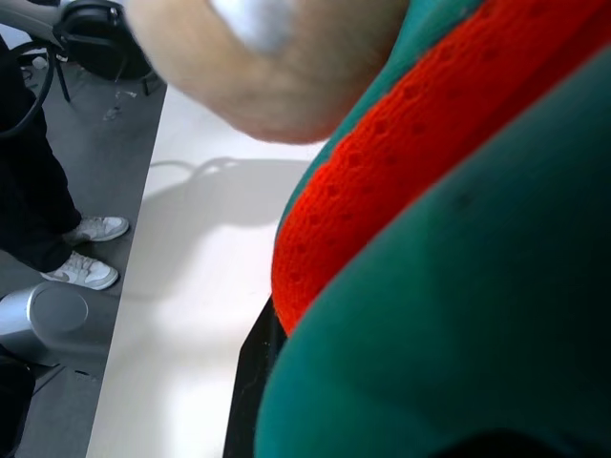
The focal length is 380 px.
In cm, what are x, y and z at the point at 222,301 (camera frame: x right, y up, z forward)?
(-5.8, -5.4, 27.9)

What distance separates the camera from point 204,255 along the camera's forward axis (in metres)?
0.308

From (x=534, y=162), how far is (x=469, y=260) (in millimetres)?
16

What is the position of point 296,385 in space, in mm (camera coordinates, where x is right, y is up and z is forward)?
(-1, -26, 61)

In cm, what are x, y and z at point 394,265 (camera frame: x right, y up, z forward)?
(1.4, -0.6, 5.8)

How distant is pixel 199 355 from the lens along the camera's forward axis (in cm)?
25.4

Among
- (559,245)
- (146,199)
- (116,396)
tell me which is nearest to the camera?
(559,245)

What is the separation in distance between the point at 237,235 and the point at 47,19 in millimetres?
225

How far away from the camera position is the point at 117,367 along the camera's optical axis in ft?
0.825

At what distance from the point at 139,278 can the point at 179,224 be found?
2.28 inches

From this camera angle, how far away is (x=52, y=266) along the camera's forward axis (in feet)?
3.651

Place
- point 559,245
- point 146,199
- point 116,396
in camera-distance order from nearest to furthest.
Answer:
point 559,245, point 116,396, point 146,199

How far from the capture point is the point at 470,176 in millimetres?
56

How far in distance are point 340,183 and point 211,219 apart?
0.284m

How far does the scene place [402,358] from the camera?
0.189 ft

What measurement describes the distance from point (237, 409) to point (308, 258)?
0.101 ft

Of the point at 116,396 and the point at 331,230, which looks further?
the point at 116,396

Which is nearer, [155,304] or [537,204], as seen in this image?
[537,204]

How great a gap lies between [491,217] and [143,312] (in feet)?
0.896

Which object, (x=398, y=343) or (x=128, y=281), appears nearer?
(x=398, y=343)

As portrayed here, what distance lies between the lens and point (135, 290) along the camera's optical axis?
29.0 centimetres

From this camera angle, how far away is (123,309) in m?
0.280

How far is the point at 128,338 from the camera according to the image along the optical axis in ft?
0.870
